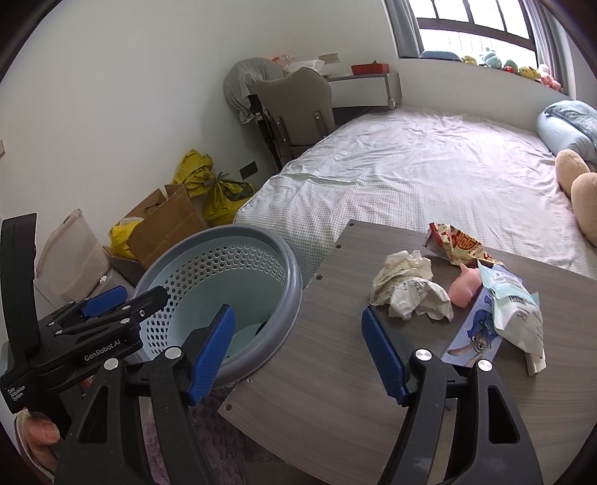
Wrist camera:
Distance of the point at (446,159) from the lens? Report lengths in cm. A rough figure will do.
About 61 centimetres from the camera.
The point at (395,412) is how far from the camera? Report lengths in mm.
About 144 millimetres from the camera.
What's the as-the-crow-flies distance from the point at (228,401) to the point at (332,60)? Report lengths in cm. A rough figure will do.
I'd say 195 centimetres.
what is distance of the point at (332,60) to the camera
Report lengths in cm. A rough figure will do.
I'd estimate 128 centimetres.
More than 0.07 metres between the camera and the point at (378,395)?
Yes
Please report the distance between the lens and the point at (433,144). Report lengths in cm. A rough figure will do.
Roughly 71 centimetres from the viewpoint.
